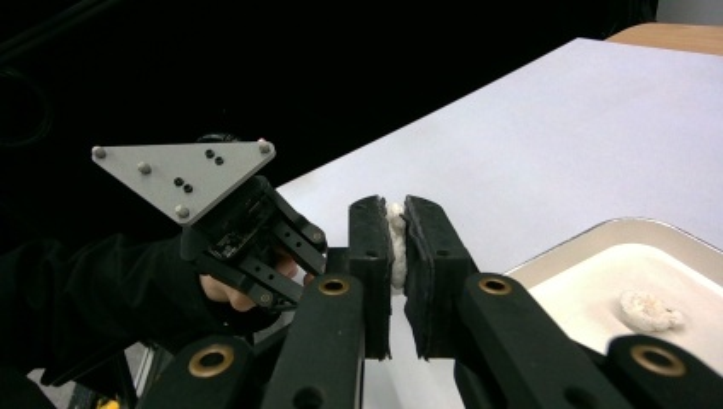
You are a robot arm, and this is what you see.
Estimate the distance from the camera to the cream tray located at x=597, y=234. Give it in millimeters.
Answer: 251 millimetres.
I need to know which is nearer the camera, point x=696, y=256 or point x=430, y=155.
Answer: Point x=696, y=256.
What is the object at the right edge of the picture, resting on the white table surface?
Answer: It is a shallow, pale tray with a raised rim.
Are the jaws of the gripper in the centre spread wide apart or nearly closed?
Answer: The jaws are nearly closed, with something whitish held between them.
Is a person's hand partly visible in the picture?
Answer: Yes, on the left.
